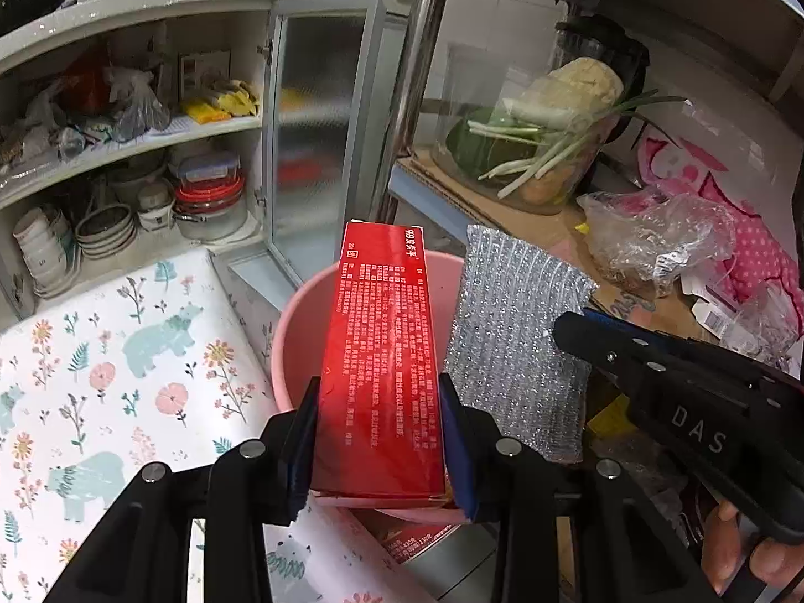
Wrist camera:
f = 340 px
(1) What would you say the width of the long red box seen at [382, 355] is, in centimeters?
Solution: 4.1 cm
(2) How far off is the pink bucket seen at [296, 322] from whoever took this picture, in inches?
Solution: 8.9 in
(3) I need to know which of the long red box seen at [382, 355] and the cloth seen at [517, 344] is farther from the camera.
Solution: the cloth
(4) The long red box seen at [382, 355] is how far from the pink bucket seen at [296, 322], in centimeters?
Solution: 12.1 cm
